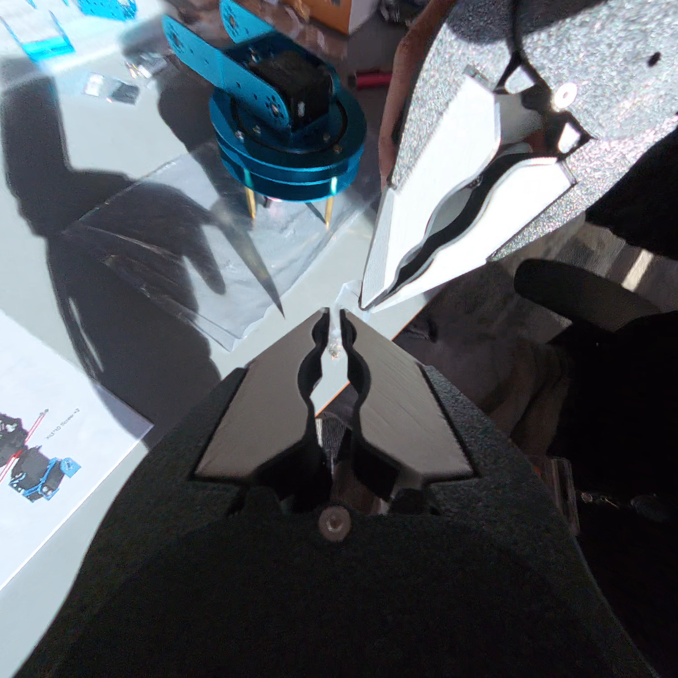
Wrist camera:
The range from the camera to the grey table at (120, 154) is 27.4 centimeters.
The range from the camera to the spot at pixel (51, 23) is 31.4 centimeters.
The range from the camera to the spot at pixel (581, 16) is 8.3 centimeters.
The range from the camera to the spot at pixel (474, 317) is 119.9 centimeters.
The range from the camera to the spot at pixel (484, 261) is 13.6 centimeters.
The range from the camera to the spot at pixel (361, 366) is 10.0 centimeters.
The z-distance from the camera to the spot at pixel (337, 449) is 40.3 centimeters.
